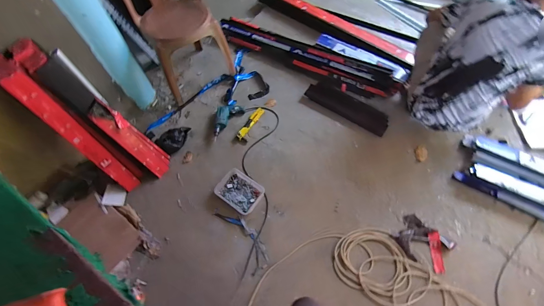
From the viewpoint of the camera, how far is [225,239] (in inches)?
50.88

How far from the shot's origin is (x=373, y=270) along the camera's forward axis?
3.951ft

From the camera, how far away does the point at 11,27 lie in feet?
3.241

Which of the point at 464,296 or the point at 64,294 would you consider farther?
the point at 464,296

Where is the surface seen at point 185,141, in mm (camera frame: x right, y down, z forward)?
(-499, -68, 1532)

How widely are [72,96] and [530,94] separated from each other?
198.3 cm

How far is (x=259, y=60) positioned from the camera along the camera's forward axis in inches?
73.06

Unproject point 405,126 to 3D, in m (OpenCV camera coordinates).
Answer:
(0.779, -0.156, 1.559)

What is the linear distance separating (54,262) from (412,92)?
1.614 meters

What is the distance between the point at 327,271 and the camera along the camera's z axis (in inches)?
48.04

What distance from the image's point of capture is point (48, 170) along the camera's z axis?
137.2 cm

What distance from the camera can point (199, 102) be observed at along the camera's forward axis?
5.489 feet

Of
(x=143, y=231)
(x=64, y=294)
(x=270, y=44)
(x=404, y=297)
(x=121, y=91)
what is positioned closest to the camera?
(x=64, y=294)

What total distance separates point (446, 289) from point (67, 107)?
1785mm

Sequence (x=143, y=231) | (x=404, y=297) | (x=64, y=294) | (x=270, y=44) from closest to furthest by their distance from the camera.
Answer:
(x=64, y=294) → (x=404, y=297) → (x=143, y=231) → (x=270, y=44)

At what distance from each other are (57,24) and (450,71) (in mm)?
1704

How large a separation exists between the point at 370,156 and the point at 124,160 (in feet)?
4.237

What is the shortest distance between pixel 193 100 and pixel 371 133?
3.637ft

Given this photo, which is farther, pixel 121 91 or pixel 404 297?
pixel 121 91

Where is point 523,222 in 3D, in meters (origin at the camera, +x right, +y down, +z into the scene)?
(1.243, 0.346, 1.320)

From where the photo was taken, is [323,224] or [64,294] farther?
[323,224]

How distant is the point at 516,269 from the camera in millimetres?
1219

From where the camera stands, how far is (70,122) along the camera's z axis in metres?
1.096
